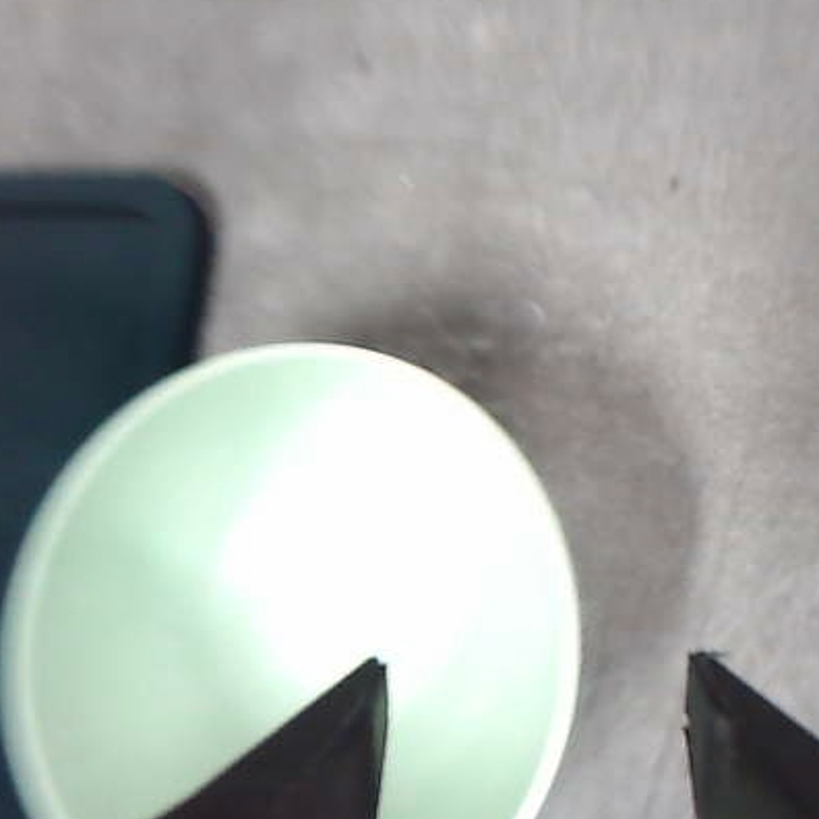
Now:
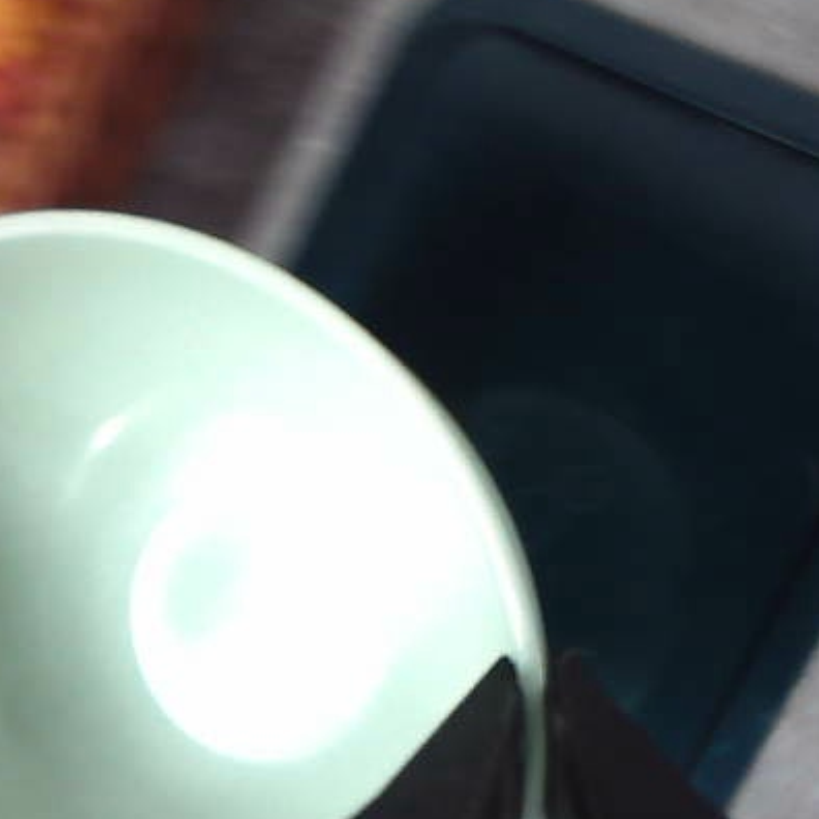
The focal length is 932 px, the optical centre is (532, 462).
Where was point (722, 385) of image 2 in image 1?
[51, 377]
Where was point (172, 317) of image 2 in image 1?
out of view
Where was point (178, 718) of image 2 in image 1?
out of view
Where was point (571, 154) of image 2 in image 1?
out of view
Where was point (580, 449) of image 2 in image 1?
out of view
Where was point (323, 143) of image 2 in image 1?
out of view
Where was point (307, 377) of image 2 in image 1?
out of view
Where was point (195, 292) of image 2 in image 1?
out of view
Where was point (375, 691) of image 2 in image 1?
out of view
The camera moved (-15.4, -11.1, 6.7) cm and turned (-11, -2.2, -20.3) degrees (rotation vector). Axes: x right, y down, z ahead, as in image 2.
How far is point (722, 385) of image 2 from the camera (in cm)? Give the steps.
In image 1: (51, 377)
Lens distortion: small
Corrected for the turn = (51, 377) rotated by (11, 2.2, 20.3) degrees = (163, 34)
Parallax in x = 163 - 722 = -559 px
Pixels from centre = 163 - 532 = -369 px
Depth = (focal length × move right - pixels from centre × move ahead) / parallax = (932 × (-15.4) - (-369) × 6.7) / (-559) = (-14352.8 - (-2472.3)) / (-559) = -11880.5 / (-559) = 21.3 cm
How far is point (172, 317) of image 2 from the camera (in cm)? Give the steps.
In image 1: out of view, so can't triangulate
Depth by eye ≈ 14.1 cm
